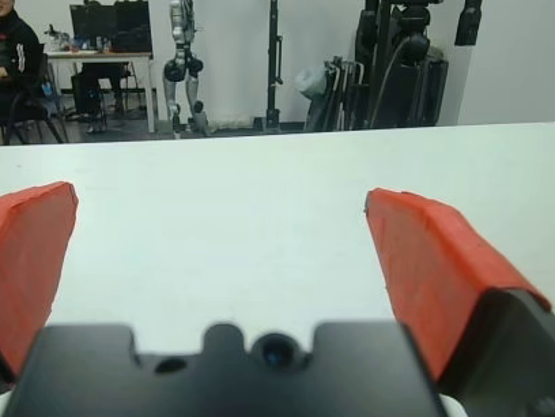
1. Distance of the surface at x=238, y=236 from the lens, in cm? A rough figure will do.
The camera is 35 centimeters from the surface at x=238, y=236.
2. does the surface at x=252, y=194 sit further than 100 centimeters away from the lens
no
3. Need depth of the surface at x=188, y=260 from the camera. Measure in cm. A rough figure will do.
31 centimeters, roughly.
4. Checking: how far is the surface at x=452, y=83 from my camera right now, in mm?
Estimated at 2927 millimeters.
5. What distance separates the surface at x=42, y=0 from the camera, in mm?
4203 millimeters, roughly.
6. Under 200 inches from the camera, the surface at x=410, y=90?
yes
